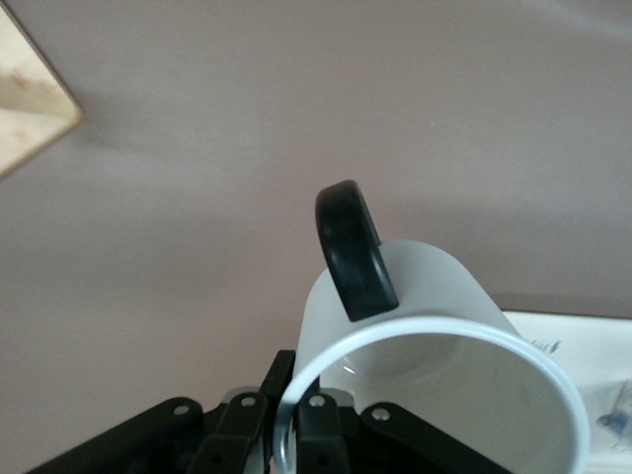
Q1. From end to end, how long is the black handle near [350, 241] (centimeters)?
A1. 4.3

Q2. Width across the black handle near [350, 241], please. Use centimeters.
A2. 1.7

